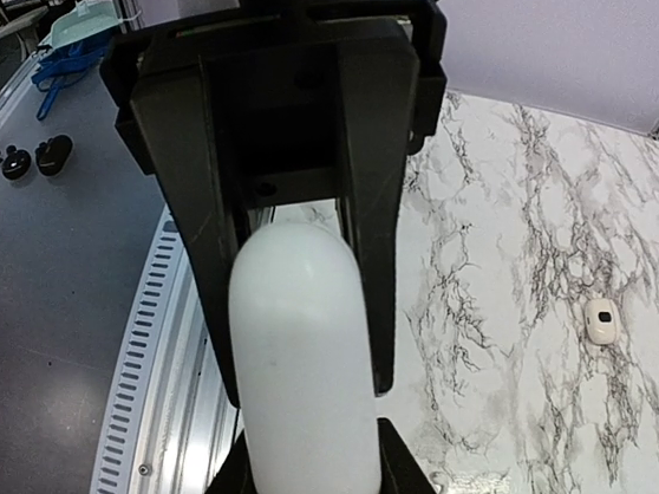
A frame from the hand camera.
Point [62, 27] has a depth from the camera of 0.598 m.
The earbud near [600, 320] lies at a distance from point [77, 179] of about 0.657 m.
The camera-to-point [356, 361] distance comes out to 0.070 m.
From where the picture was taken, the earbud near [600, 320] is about 0.380 m away.
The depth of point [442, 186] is 0.479 m.
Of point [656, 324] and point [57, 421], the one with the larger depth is point [656, 324].
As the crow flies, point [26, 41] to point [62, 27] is 0.636 m.
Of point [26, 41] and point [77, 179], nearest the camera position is point [77, 179].
